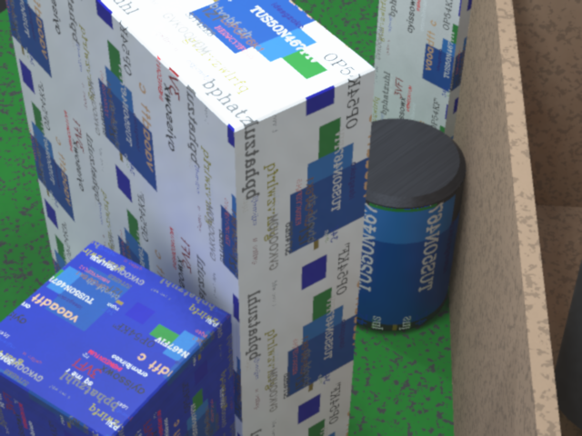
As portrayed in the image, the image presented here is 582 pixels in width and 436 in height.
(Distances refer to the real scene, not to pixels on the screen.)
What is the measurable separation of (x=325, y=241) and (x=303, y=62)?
0.08m

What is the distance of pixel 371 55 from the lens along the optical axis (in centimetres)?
92.2

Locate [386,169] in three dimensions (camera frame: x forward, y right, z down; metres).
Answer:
(0.666, 0.052, -0.027)

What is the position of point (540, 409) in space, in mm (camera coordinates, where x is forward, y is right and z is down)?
(416, 85, 66)

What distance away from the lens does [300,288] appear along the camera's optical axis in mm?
495

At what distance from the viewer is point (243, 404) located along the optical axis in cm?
52.2

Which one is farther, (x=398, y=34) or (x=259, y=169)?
(x=398, y=34)

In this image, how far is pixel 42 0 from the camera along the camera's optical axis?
0.52 m

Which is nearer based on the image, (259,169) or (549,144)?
(259,169)

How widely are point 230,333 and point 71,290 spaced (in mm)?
67

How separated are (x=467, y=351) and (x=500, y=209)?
121mm

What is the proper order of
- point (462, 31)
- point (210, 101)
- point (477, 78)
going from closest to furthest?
1. point (210, 101)
2. point (477, 78)
3. point (462, 31)

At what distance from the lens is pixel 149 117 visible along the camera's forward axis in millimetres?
473

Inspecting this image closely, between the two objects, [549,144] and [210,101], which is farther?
[549,144]

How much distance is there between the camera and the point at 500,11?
1.917ft

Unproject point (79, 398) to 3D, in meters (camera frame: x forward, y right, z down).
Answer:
(0.453, -0.079, 0.067)

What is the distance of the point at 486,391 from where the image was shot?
1.796 ft

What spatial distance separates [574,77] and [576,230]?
0.11 m

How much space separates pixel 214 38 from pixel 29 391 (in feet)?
0.49

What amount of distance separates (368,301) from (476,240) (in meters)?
0.11

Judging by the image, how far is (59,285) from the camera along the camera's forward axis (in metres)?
0.49

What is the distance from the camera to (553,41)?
0.71 meters

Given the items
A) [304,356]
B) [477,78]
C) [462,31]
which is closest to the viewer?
[304,356]
